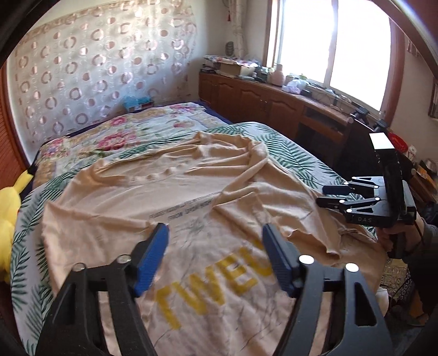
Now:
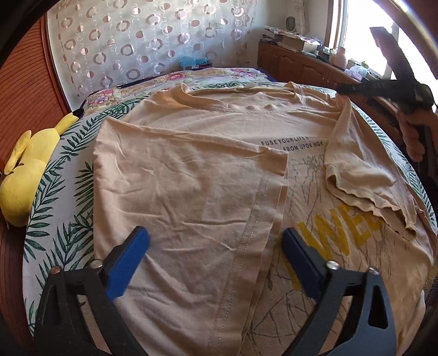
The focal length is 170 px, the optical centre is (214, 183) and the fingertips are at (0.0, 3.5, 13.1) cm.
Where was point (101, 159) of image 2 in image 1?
[47, 240]
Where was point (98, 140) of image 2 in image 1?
[43, 223]
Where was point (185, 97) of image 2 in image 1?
[98, 177]
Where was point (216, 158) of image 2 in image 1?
[115, 236]
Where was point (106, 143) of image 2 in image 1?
[49, 225]
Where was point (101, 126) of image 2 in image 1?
[44, 208]
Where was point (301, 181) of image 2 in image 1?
[179, 247]
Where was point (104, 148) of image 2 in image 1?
[48, 229]
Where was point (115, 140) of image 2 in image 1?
[54, 222]
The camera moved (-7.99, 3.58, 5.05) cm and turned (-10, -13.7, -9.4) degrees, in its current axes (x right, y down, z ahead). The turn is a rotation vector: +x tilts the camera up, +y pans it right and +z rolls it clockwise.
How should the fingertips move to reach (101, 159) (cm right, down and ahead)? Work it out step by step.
Same point in image 1: (47, 240)
Lens distortion: too large to triangulate
Depth by eye ≈ 13.3 cm
Right of the camera ≈ -10.7 cm
Down from the camera ≈ -2.3 cm
From the fingertips = (right, down, depth) - fingertips = (-10.7, -2.3, 13.3) - (0.0, 3.5, 13.1) = (-10.7, -5.8, 0.2) cm
Between the fingers? no
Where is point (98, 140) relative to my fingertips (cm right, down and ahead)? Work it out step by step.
Same point in image 1: (43, 223)
Lens distortion: too large to triangulate
Depth by eye ≈ 14.8 cm
Right of the camera ≈ -12.7 cm
Down from the camera ≈ -4.7 cm
From the fingertips = (right, down, depth) - fingertips = (-12.7, -4.7, 14.8) - (0.0, 3.5, 13.1) = (-12.7, -8.2, 1.7) cm
Between the fingers? no
